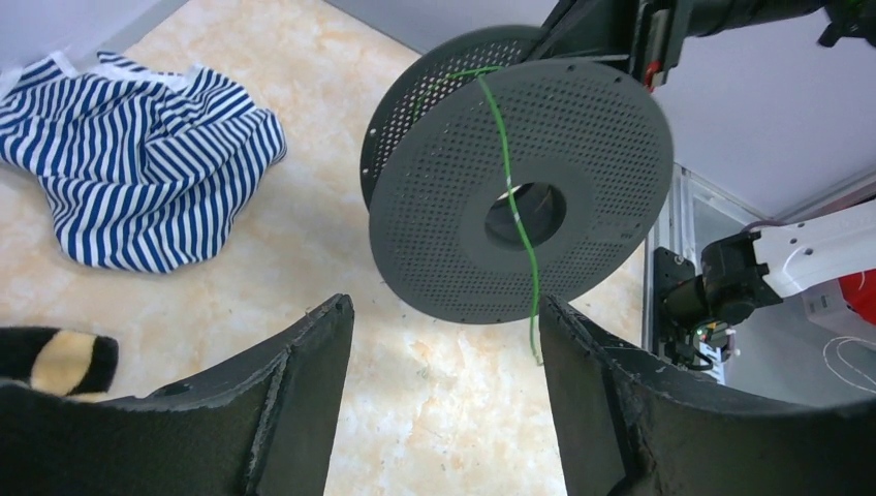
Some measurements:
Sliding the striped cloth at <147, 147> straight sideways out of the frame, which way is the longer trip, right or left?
Right.
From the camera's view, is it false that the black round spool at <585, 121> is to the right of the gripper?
No.
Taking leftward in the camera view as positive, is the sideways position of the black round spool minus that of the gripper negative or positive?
Negative.
